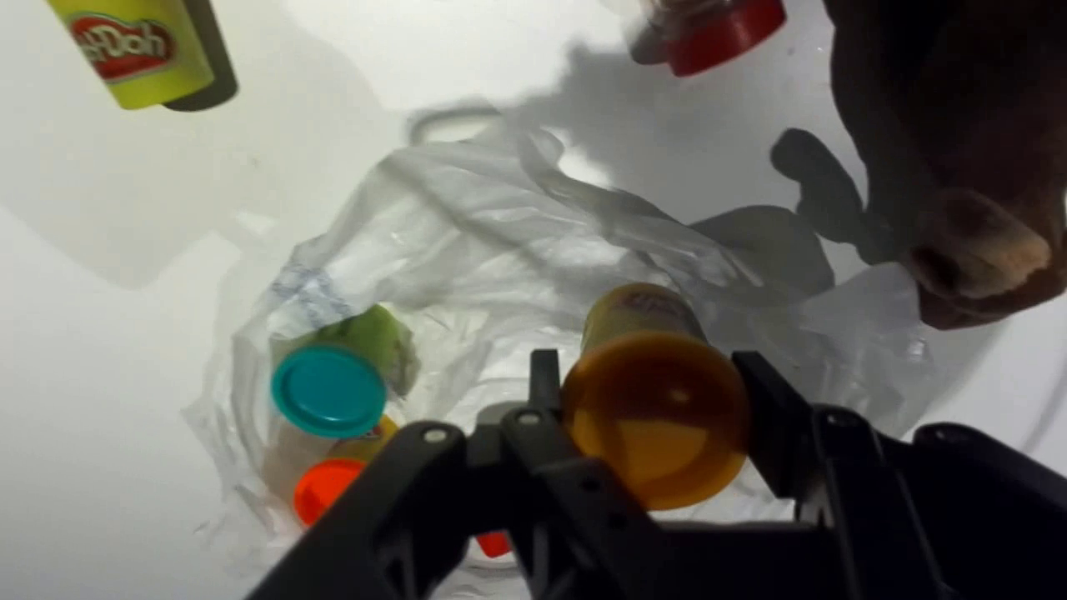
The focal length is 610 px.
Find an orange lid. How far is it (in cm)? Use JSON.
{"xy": [331, 476], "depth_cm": 30.4}
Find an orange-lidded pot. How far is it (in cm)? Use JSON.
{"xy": [653, 386], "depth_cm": 15.2}
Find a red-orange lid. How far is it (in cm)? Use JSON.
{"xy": [728, 36], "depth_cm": 21.4}
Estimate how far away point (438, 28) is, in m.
0.255
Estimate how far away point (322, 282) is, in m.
0.275
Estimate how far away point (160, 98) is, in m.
0.238
